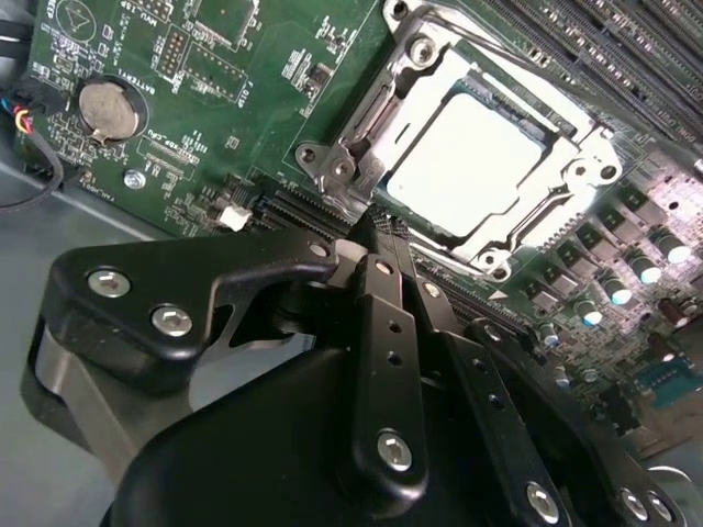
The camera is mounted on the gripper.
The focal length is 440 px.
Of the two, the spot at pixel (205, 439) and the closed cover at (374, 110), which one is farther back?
The closed cover at (374, 110)

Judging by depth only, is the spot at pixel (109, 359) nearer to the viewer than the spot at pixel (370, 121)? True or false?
True

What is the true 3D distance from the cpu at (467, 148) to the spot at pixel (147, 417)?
12.5 centimeters

